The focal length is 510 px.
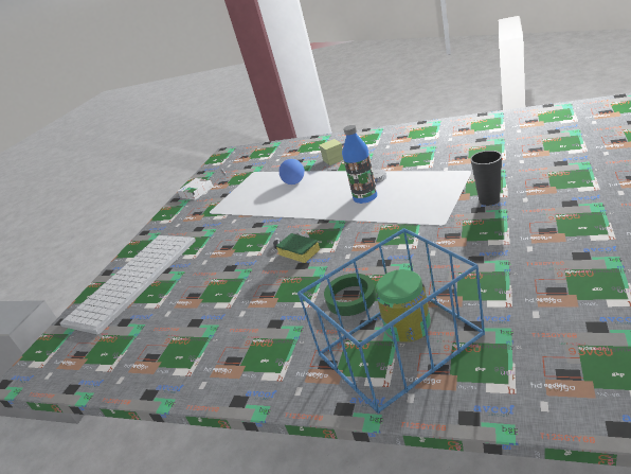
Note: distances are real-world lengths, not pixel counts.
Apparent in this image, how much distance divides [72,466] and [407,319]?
4.392 feet

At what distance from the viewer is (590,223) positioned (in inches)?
40.07

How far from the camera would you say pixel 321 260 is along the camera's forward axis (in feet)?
3.757

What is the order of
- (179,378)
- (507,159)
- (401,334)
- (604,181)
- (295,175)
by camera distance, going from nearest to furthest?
(401,334) < (179,378) < (604,181) < (507,159) < (295,175)

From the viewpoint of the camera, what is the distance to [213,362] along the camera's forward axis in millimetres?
954

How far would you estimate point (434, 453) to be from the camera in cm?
134.3

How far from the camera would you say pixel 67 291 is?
2559 millimetres

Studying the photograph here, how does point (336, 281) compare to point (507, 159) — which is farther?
point (507, 159)

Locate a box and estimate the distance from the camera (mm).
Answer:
(195, 189), 1597 mm

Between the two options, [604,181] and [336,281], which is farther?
[604,181]

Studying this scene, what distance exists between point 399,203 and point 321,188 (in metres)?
0.265

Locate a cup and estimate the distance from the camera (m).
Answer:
[487,176], 1.113 m

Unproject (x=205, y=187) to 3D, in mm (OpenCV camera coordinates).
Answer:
(-347, -158, 1620)

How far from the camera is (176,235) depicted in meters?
1.424

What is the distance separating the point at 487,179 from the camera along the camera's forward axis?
3.670ft

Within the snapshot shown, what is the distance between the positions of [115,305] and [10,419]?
1092 mm

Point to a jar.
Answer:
[400,299]

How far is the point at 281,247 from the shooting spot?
3.867ft

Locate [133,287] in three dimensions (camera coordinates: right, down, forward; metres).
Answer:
(-0.434, 0.121, 1.220)

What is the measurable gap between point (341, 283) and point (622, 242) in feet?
1.732
